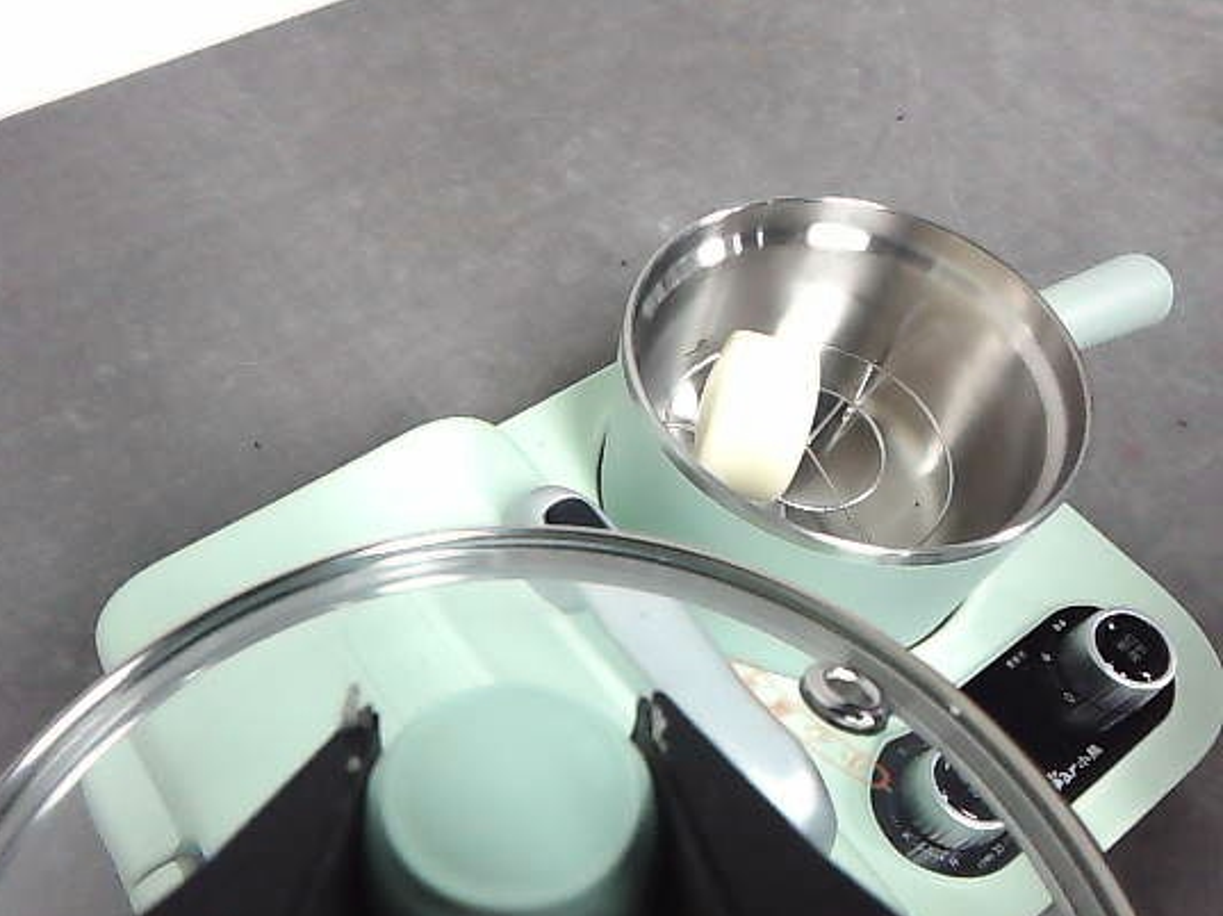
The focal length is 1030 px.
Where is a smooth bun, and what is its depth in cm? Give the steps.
Location: (761, 413)
Edges: (697, 406), (812, 426)
Span in pixels = sqrt((812 - 697)^2 + (426 - 406)^2) = 117 px
Real span ≈ 4.0 cm
Depth = focal length * real span / span in pixels = 1030 * 4.0 / 117 = 35.2 cm
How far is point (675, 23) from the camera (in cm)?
69.6
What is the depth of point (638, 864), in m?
0.09
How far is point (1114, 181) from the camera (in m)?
0.63
